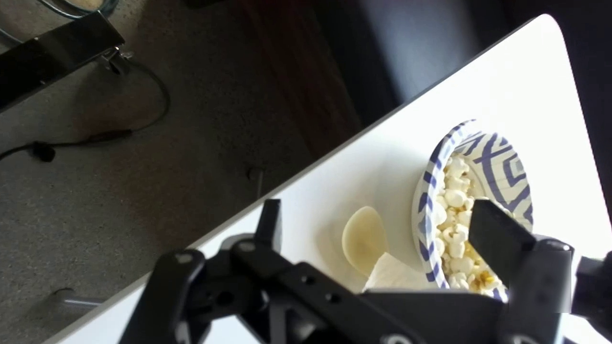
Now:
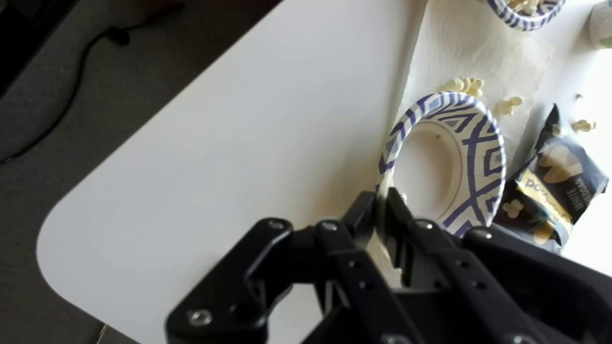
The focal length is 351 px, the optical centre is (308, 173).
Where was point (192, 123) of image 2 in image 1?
out of view
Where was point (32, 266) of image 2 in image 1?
out of view
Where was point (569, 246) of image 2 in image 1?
out of view
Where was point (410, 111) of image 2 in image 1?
out of view
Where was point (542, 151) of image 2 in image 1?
out of view
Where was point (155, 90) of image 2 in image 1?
[66, 215]
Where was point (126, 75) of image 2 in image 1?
[35, 194]
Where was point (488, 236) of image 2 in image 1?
on the gripper
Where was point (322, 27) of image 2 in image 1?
hidden
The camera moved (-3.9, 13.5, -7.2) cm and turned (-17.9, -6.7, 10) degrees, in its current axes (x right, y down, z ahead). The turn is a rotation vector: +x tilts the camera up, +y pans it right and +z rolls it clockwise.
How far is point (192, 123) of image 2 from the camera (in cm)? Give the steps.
Same point in image 1: out of view, so can't triangulate
Depth ≈ 23.2 cm
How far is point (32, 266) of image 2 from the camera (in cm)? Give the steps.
Same point in image 1: out of view, so can't triangulate
Depth ≈ 82.8 cm
